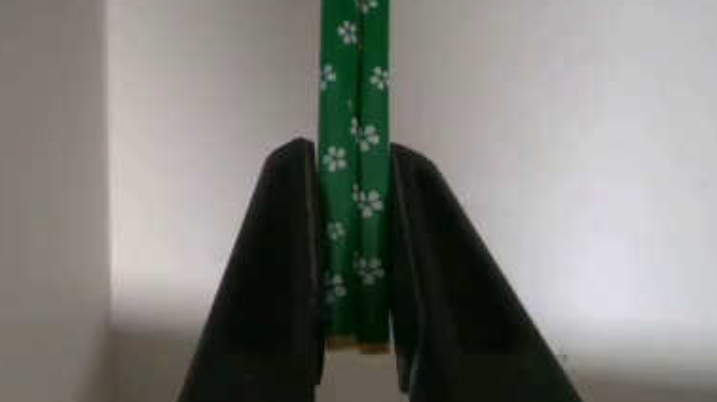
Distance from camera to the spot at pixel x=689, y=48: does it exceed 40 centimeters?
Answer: Nope
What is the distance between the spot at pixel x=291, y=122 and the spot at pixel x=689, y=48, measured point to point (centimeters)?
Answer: I get 13.7 centimeters.
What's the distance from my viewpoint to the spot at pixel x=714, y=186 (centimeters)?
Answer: The camera is 23.9 centimeters from the spot at pixel x=714, y=186.
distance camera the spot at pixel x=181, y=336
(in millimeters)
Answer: Depth: 273 millimeters.
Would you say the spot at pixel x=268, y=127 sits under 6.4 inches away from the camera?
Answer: Nope
